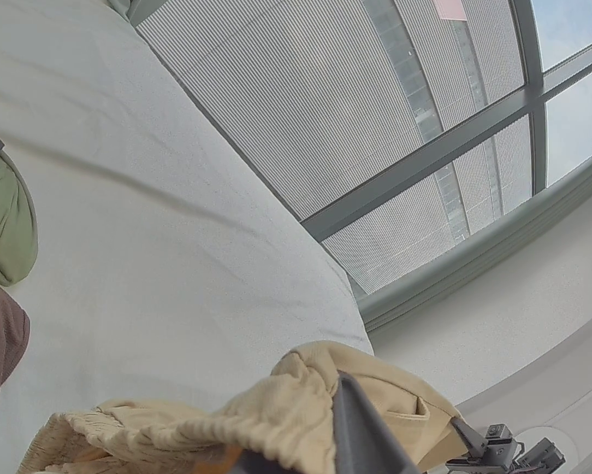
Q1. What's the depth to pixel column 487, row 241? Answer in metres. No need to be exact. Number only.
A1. 1.69

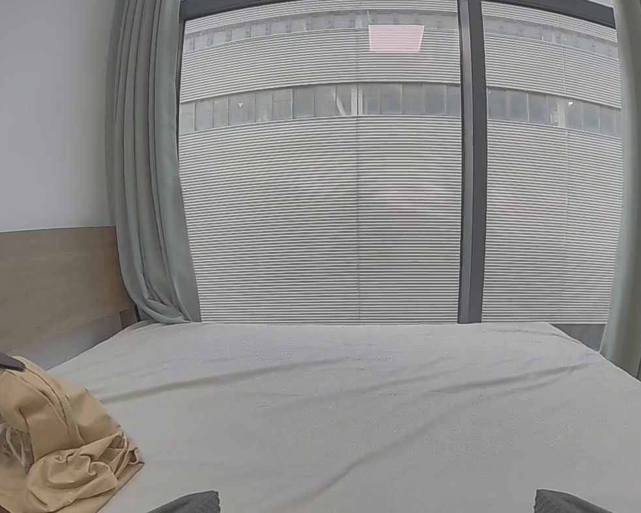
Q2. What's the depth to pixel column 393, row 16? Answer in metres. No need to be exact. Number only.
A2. 1.49

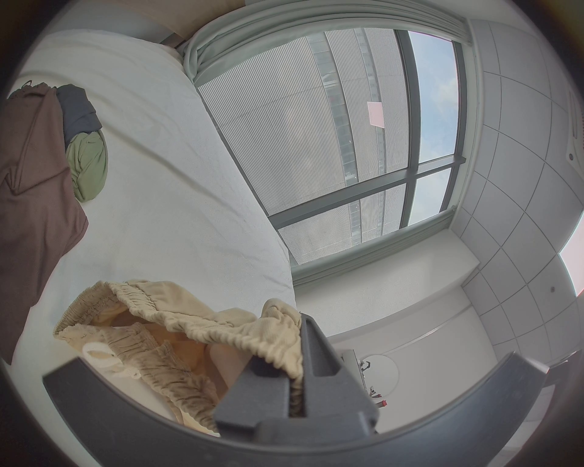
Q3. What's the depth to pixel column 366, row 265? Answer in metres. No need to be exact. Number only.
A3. 2.07

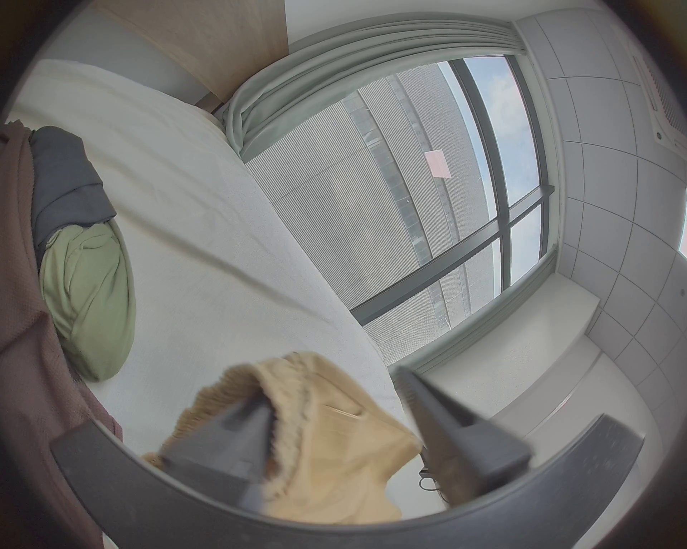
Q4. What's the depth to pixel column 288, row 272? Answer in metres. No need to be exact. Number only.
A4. 0.61

